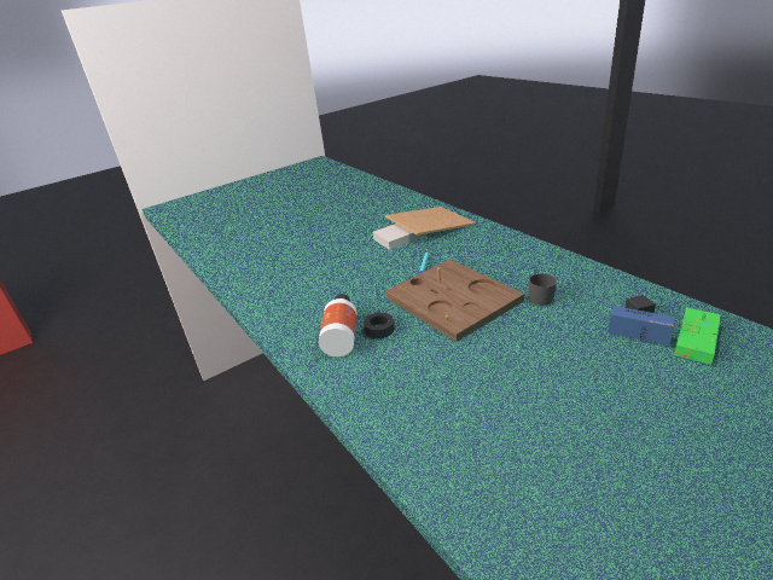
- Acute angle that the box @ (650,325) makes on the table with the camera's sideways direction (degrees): 29°
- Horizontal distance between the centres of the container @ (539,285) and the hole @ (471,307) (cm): 13.6 centimetres
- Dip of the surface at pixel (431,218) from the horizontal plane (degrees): 10°
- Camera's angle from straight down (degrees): 58°
